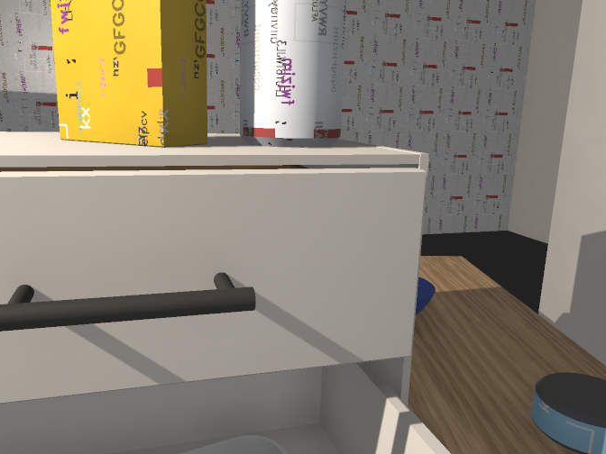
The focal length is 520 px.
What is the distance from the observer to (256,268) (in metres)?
0.269

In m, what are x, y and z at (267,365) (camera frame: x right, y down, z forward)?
(-0.020, 0.076, 0.283)

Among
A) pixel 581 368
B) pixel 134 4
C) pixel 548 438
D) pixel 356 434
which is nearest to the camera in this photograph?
pixel 134 4

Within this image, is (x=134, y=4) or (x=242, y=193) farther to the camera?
(x=134, y=4)

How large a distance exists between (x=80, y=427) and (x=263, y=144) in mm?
250

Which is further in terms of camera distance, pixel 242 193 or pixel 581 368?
pixel 581 368

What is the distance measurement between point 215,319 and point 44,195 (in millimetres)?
103

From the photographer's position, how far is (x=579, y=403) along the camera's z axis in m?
0.443

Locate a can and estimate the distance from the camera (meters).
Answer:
(590, 414), 0.426 meters

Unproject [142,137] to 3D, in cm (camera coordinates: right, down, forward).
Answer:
(-9.5, -5.3, 30.4)

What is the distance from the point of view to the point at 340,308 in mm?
290

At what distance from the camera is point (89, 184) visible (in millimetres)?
234

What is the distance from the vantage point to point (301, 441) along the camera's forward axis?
41.6 cm

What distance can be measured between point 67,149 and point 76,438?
23.0 centimetres

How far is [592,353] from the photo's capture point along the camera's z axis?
888 millimetres

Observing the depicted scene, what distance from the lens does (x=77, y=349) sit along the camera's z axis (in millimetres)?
249

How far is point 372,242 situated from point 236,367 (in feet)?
0.328

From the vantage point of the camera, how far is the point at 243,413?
418mm
